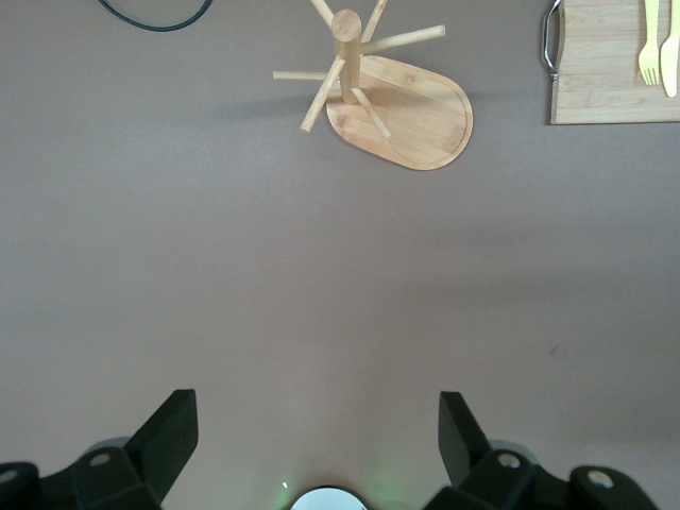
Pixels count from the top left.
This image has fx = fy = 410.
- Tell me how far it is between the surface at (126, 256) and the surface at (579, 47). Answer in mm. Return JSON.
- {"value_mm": 750}
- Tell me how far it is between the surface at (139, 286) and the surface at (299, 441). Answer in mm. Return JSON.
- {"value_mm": 379}
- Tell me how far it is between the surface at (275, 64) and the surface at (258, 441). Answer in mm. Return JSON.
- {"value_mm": 621}
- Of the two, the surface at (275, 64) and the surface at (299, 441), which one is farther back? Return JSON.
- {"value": "surface at (299, 441)"}
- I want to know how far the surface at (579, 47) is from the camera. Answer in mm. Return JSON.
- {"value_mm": 575}
